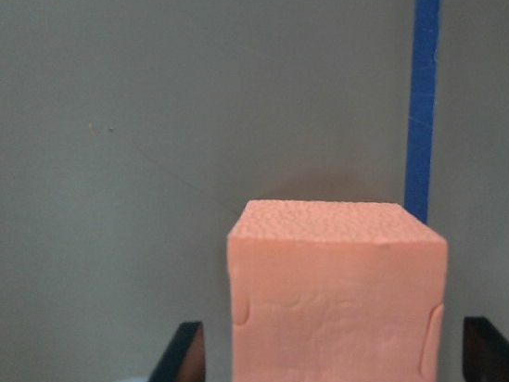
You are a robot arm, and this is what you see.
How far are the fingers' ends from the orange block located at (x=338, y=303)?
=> 0.048 m
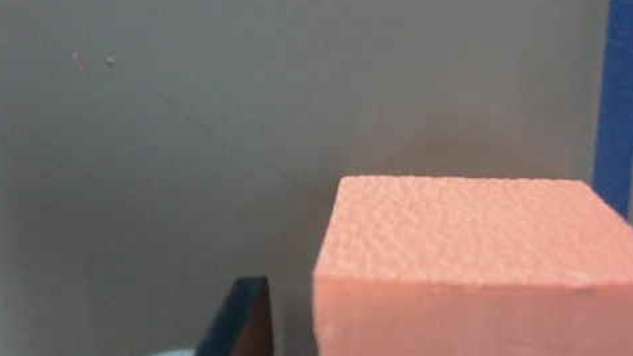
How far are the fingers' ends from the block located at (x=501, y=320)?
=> 0.063 m
